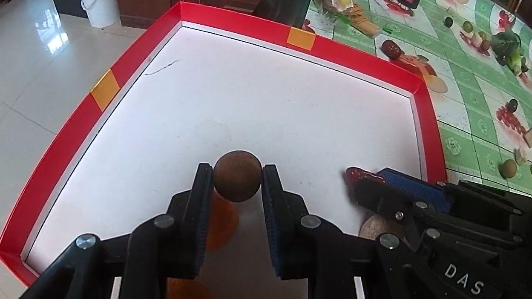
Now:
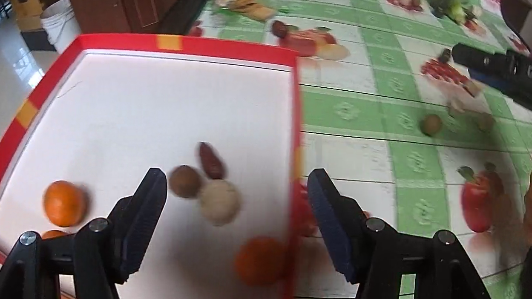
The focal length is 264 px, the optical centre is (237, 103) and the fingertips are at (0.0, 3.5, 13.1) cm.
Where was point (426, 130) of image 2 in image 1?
[504, 173]
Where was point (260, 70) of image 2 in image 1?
[384, 91]
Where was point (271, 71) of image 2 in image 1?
[394, 94]
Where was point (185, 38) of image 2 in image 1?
[318, 37]
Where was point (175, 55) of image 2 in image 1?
[300, 54]
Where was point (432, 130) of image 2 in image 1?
[509, 174]
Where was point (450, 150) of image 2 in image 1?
[517, 193]
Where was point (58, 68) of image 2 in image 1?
[151, 38]
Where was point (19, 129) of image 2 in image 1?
[94, 108]
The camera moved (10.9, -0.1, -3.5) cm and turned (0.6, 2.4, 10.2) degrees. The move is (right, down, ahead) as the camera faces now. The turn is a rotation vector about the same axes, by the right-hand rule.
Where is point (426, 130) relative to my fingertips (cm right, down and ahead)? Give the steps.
Match in image 1: (504, 173)
Lens distortion: too large to triangulate
Estimated depth ≈ 21.0 cm
Right of the camera ≈ 18.6 cm
Down from the camera ≈ 2.7 cm
Offset = (right, down, depth) - fingertips = (18.6, 2.7, 21.0) - (0.0, 3.5, 13.1) = (18.6, -0.8, 7.9) cm
Between the fingers? no
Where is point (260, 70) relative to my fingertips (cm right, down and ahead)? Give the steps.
Match in image 1: (384, 91)
Lens distortion: too large to triangulate
Estimated depth ≈ 27.1 cm
Right of the camera = (x - centre x) · depth / focal length = (260 - 237) · 27.1 / 264 = 2.4 cm
Down from the camera = (y - centre y) · depth / focal length = (70 - 103) · 27.1 / 264 = -3.4 cm
Offset = (right, down, depth) - fingertips = (2.4, -3.4, 27.1) - (0.0, 3.5, 13.1) = (2.4, -6.9, 14.0) cm
Between the fingers? no
